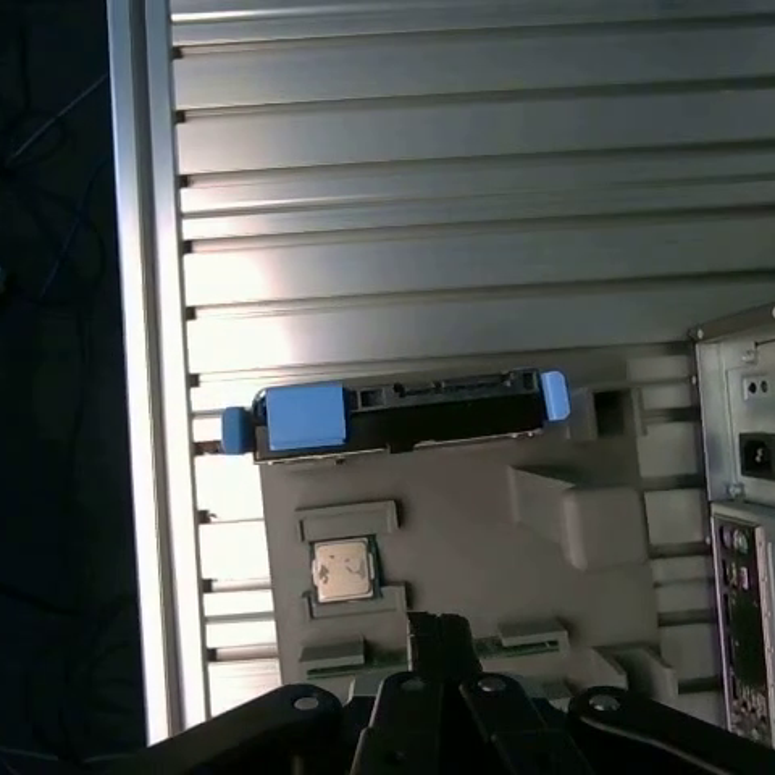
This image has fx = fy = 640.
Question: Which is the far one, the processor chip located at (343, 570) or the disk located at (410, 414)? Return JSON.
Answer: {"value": "processor chip"}

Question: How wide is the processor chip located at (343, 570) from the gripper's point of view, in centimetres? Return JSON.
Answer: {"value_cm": 3.7}

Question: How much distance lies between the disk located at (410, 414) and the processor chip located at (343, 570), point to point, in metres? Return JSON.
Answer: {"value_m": 0.166}

